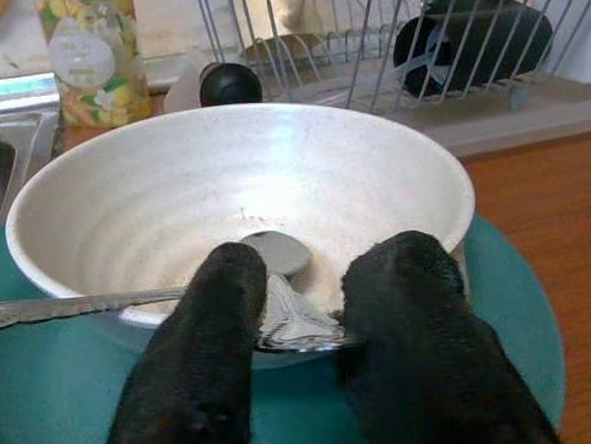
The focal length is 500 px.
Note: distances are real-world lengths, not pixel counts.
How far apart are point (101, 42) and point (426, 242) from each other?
39.0 centimetres

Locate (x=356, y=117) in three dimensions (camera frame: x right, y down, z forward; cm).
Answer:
(2.7, -4.8, 22.6)

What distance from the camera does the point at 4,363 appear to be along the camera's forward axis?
0.18 meters

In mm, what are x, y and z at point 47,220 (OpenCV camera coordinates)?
(-92, -1, 176)

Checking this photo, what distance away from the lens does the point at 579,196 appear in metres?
0.30

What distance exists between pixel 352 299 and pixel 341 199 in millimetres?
139

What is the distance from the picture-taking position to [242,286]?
0.285ft

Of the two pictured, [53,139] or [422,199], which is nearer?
[422,199]

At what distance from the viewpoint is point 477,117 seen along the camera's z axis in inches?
15.26

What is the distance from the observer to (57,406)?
0.17 meters

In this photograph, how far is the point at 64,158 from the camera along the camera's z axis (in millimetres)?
198

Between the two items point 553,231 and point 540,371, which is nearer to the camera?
point 540,371

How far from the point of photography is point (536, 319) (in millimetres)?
181

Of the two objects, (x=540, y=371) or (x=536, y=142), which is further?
(x=536, y=142)

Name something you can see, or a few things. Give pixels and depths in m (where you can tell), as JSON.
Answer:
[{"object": "bowl", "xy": [229, 202], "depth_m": 0.240}, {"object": "spoon", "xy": [59, 307]}]

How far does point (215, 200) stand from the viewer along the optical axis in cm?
23.9

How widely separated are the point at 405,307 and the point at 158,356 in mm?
37

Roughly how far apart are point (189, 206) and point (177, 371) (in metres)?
0.18
